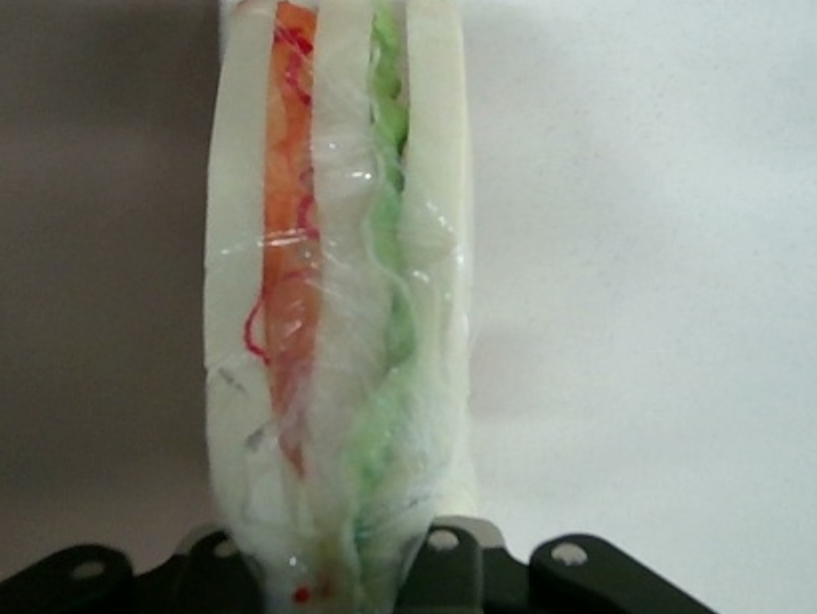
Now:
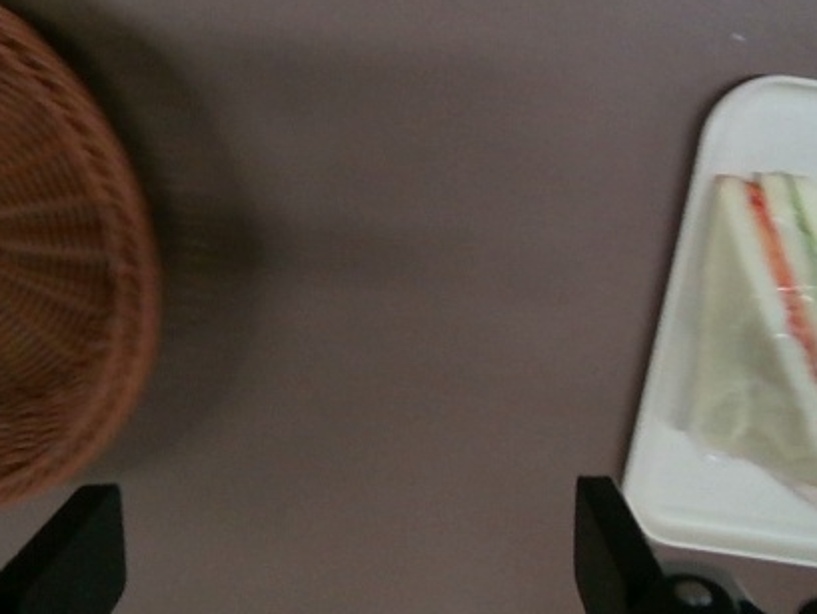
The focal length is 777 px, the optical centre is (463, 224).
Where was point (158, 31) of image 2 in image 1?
out of view
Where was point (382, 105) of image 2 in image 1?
out of view
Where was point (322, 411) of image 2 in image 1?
out of view
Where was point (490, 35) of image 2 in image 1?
out of view
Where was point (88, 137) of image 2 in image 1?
out of view
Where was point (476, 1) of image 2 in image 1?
out of view
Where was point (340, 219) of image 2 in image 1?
out of view
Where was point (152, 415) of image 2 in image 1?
out of view
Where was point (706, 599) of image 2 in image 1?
on the gripper
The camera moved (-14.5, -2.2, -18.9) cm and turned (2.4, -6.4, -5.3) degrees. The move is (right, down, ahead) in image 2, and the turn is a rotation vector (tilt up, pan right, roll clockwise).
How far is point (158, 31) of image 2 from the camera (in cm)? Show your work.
In image 1: out of view, so can't triangulate
Depth by eye ≈ 38.7 cm
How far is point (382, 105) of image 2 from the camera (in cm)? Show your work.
In image 1: out of view, so can't triangulate
Depth by eye ≈ 39.1 cm
